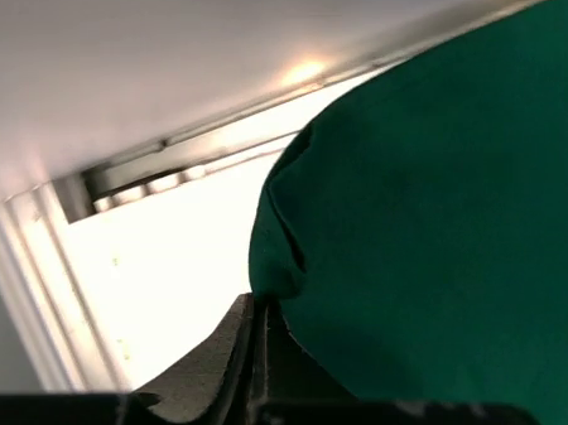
Q: Pixel (99,331) is further than pixel (240,366) by how much?
A: 0.253 m, approximately.
Q: Could you estimate how far pixel (58,217) is from the camera?
A: It's 0.334 m away.
Q: From the camera's point of view, how much farther is pixel (56,318) than pixel (181,180)?
A: Roughly 0.054 m farther from the camera.
Q: Checking: how far is pixel (188,384) from my camera right now?
A: Looks like 0.080 m.
Q: What distance is pixel (147,148) from the camera at?
A: It's 0.331 m away.
